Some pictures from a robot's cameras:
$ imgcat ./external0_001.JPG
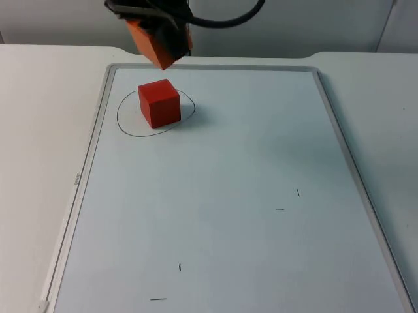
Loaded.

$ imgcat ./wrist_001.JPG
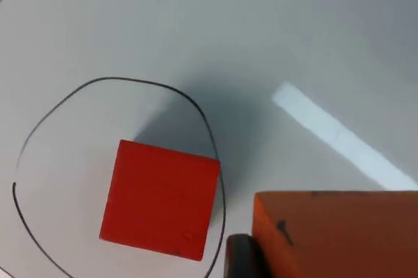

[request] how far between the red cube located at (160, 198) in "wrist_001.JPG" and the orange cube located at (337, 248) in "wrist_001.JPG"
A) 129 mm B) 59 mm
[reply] A
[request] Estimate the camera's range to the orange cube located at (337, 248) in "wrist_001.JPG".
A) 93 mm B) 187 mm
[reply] A
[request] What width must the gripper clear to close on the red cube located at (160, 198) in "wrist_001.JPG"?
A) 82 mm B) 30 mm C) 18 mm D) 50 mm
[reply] D
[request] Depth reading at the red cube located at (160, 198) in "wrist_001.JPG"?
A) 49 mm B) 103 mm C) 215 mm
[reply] C
